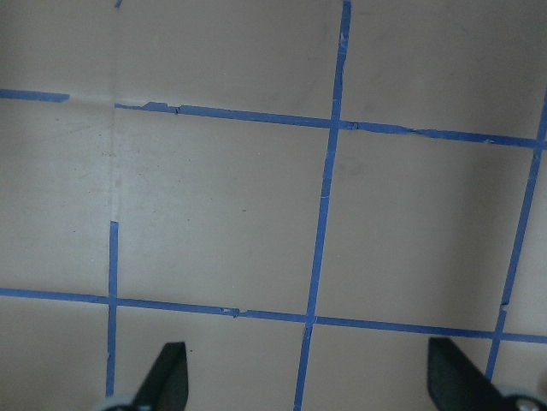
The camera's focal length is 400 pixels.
How far away from the viewer does the spot at pixel column 423, row 343 sit? Roughly is fine. Answer: around 504 mm
How far away from the viewer does the spot at pixel column 113, row 169 sit? Roughly is fine. Answer: around 462 mm
How far away from the viewer does the spot at pixel column 304, row 195 sit? Roughly is fine. Answer: around 468 mm
How far away from the viewer does the spot at pixel column 502, row 34 sit? Roughly is fine. Answer: around 433 mm
How far away from the viewer does the spot at pixel column 496, row 13 sit? Roughly is fine. Answer: around 429 mm
How far away from the viewer does the spot at pixel column 116, row 162 sit? Roughly is fine. Answer: around 461 mm
Depth reading at the spot at pixel column 402, row 153? Roughly is fine. Answer: around 458 mm
